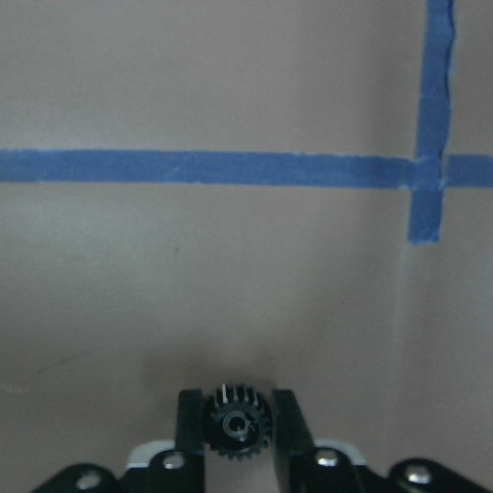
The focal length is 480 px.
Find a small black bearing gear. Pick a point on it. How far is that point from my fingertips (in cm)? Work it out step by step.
Where the fingertips would meet: pixel (235, 418), depth ≈ 16.0 cm
Small black bearing gear: pixel (238, 415), depth ≈ 14.9 cm
Forward = object depth − fingertip depth = 14.9 − 16.0 = -1.1 cm
Right of the fingertips ≈ 0.0 cm
Down from the fingertips ≈ -0.5 cm
Straight-line distance = √(forward² + right² + down²) = √((-1.1)² + 0.0² + (-0.5)²) = 1.2 cm
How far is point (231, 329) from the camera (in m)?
0.153
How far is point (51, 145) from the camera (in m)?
0.145
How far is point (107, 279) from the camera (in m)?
0.151
